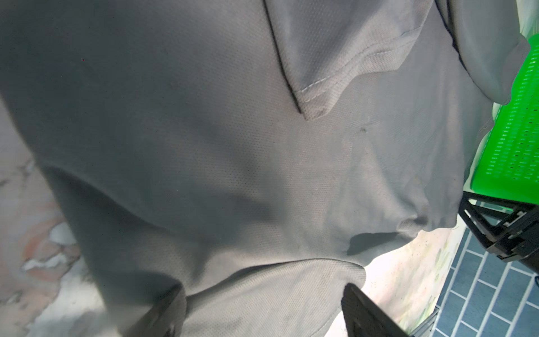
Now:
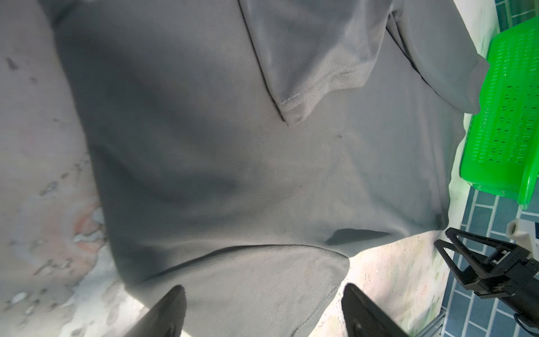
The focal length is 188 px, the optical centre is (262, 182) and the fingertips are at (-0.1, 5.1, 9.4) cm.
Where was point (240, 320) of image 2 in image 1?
out of view
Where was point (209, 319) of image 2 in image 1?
out of view
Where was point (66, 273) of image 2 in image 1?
[16, 309]
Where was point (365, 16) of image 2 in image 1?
out of view
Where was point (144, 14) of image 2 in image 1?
out of view
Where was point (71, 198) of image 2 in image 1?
[16, 213]
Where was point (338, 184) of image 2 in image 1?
[357, 185]
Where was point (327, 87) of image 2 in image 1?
[357, 70]
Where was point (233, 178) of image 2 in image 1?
[238, 188]
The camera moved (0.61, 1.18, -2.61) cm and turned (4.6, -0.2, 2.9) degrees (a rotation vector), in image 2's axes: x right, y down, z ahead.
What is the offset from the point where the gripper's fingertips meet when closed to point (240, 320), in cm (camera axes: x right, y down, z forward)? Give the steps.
In image 1: out of view, so can't triangulate
Depth by eye ≈ 15.3 cm
Right of the camera ≈ -1.8 cm
Down from the camera ≈ 10.4 cm
Offset = (right, down, depth) - fingertips = (-1.8, 10.4, 15.3) - (-0.1, 5.1, 9.4) = (-1.7, 5.3, 5.9) cm
Is that point where the fingertips would close? no
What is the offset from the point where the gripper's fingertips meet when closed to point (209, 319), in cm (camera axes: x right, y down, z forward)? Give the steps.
In image 1: out of view, so can't triangulate
Depth by eye ≈ 13.7 cm
Right of the camera ≈ -3.8 cm
Down from the camera ≈ 9.2 cm
Offset = (right, down, depth) - fingertips = (-3.8, 9.2, 13.7) - (-0.1, 5.1, 9.4) = (-3.7, 4.1, 4.3) cm
Is that point where the fingertips would close? no
